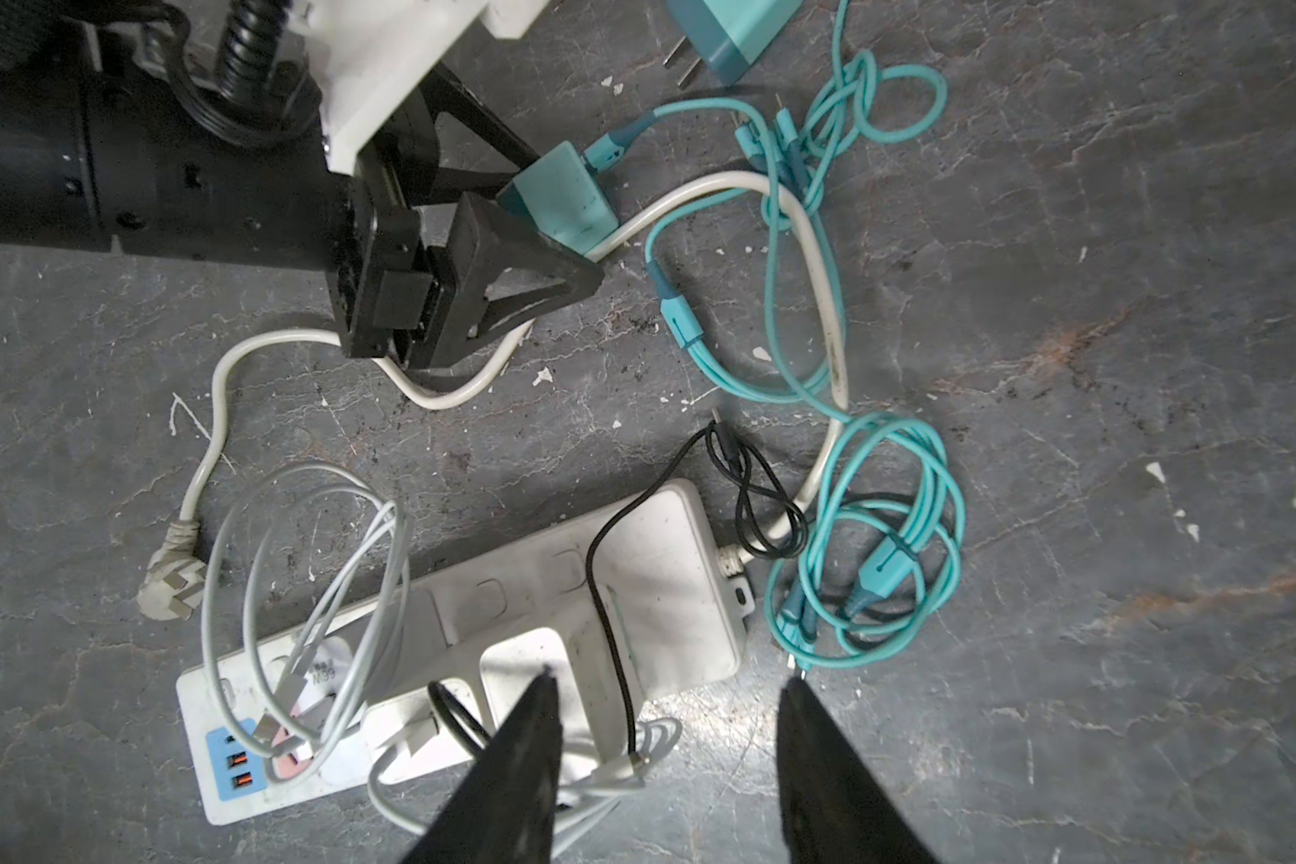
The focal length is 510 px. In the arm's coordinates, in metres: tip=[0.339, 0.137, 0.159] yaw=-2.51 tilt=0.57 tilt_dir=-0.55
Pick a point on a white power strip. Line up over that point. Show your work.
White power strip: at (665, 582)
Spot straight below the gripper: (738, 546)
Offset right in the image ≈ -0.029 m
Offset up in the image ≈ -0.013 m
Image right, in the arm's axes = (cos(yaw), sin(yaw)) = (cos(-2.51), sin(-2.51)) = (-0.807, -0.590)
Image up, in the arm's axes = (-sin(yaw), cos(yaw)) = (0.590, -0.807)
Move = offset right · image right + offset up · image up = -0.029 · (-0.807, -0.590) + (-0.013) · (0.590, -0.807) = (0.016, 0.028) m
Target = tip + move = (0.339, 0.137) + (0.016, 0.028) = (0.355, 0.165) m
Distance to move = √(0.016² + 0.028²) = 0.032 m
Lined up to begin with (within 0.02 m)? 0.032 ≥ 0.02, so no
